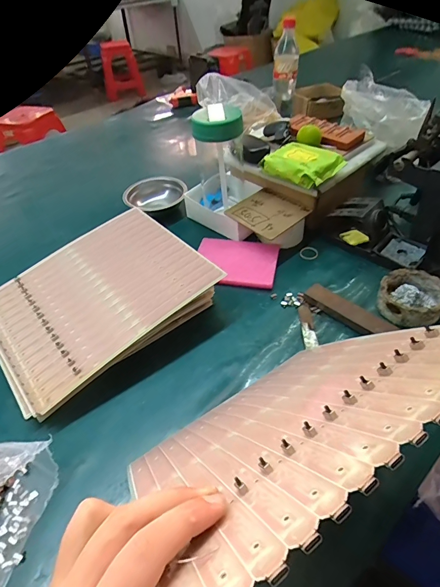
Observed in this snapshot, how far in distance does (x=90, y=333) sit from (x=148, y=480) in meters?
0.23

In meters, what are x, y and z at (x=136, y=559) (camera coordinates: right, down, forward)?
(-0.036, 0.113, 0.153)

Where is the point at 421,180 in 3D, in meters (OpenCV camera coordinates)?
(0.323, -0.181, 0.576)

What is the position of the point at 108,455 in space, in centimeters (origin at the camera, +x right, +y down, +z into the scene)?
(-12.3, 17.8, 39.6)

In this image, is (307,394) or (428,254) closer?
(307,394)

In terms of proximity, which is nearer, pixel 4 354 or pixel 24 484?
pixel 24 484

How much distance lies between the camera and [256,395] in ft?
1.18

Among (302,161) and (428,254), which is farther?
(302,161)

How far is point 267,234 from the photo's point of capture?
0.61 m

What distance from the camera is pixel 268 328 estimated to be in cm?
51.6

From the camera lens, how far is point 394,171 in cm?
60.3

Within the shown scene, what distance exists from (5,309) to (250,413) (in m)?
0.41

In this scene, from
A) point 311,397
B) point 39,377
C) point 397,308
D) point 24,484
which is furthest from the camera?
point 397,308

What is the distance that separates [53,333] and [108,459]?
0.18m

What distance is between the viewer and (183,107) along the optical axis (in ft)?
4.45

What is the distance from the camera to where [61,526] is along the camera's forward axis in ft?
1.15

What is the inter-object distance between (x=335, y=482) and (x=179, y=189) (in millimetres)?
723

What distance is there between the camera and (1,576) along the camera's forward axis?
1.061ft

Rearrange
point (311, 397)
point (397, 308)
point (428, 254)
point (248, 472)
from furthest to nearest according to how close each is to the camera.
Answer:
point (428, 254) → point (397, 308) → point (311, 397) → point (248, 472)

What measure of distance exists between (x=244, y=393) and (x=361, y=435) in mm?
224

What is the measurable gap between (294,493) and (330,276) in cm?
48.0

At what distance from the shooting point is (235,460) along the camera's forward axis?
0.24m

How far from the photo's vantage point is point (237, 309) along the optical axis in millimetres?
549
